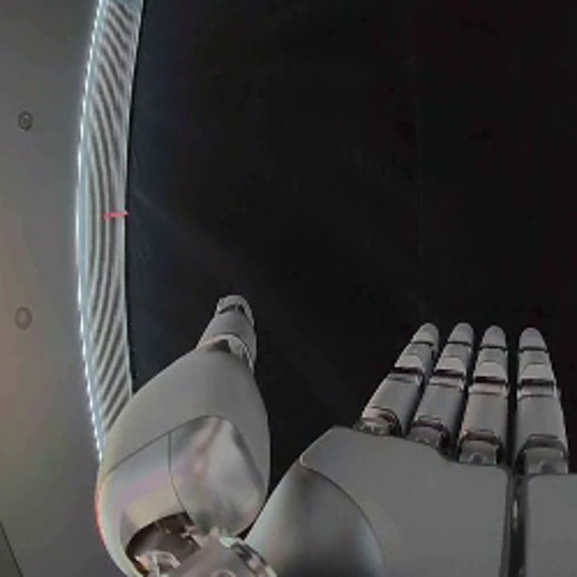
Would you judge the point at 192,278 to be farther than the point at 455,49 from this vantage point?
Yes

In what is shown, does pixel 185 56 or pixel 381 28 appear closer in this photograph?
pixel 381 28

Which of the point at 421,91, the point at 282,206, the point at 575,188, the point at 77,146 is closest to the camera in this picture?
the point at 575,188

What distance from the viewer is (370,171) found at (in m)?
0.603

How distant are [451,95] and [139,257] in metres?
1.076

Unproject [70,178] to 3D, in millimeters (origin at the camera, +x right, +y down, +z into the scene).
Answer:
(-866, -313, 1054)

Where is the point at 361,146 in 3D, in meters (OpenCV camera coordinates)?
(0.147, -0.236, 0.609)

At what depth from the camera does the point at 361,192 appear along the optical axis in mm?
620

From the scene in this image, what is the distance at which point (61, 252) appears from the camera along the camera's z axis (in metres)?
1.061

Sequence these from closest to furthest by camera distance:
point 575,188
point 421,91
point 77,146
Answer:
point 575,188
point 421,91
point 77,146

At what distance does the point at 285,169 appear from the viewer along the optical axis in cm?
73.7

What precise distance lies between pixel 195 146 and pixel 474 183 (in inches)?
32.27

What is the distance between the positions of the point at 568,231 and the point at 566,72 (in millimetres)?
236

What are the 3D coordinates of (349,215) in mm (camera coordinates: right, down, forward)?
(127, -123, 641)

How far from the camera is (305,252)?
706mm

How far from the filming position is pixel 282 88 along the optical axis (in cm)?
72.2

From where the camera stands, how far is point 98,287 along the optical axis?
3.699 ft

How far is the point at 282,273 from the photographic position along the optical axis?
0.722 m

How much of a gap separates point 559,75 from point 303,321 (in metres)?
0.647

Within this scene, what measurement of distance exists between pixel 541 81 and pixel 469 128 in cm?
15.5

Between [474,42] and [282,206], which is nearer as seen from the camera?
[474,42]

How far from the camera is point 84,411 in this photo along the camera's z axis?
1.129 meters

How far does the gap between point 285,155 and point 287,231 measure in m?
0.149
